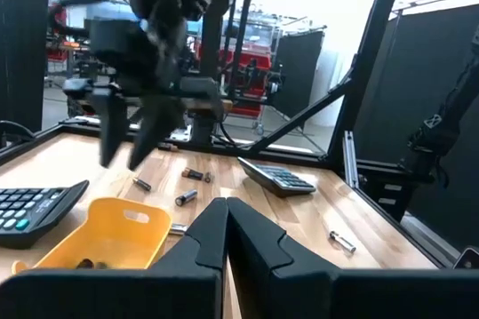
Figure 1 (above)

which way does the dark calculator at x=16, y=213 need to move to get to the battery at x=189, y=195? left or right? right
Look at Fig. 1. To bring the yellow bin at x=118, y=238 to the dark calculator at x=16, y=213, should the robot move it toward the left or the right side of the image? left
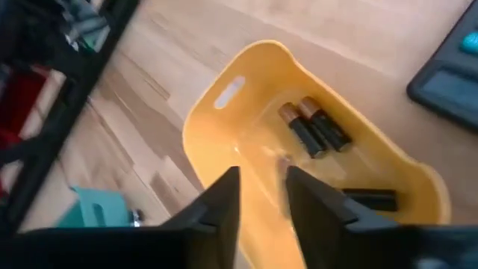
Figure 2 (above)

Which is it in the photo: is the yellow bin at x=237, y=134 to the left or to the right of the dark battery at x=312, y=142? left
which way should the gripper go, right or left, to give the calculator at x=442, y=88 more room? left
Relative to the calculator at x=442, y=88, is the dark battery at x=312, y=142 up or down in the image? down
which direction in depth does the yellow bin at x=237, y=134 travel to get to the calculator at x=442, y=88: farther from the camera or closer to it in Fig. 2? closer
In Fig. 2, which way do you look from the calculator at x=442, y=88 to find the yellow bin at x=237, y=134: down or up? down
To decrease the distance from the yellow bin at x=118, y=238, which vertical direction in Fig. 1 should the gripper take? down
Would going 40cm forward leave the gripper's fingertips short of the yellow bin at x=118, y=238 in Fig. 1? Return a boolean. false
